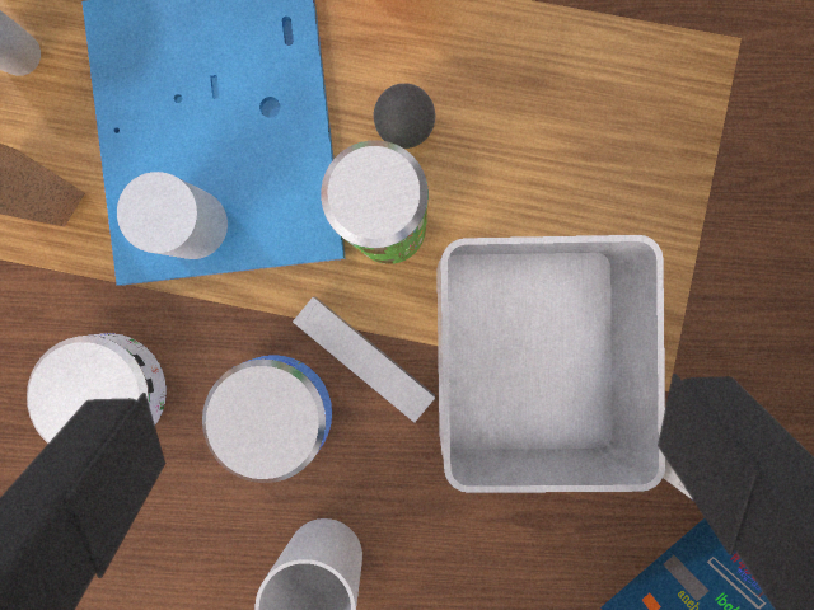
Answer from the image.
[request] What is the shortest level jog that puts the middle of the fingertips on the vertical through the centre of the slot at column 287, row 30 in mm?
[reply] 236
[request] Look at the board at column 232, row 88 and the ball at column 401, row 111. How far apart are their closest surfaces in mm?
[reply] 35
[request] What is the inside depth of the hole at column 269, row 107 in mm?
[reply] 6
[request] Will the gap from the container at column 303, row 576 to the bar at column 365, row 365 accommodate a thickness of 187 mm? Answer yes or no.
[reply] no
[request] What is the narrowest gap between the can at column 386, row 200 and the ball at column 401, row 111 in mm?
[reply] 27
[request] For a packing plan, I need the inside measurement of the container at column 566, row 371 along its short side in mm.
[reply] 121
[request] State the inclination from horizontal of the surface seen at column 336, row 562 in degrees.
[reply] 88
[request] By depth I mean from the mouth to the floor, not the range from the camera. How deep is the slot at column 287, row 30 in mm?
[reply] 6
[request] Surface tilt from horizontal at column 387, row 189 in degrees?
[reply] 0
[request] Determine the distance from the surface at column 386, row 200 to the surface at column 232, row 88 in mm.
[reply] 201
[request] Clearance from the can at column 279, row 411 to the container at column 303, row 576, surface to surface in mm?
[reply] 41
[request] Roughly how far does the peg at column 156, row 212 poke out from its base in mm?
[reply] 53
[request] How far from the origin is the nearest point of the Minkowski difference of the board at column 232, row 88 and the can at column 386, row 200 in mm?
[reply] 8
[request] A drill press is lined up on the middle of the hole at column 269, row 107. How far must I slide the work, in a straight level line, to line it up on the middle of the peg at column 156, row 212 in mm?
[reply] 101
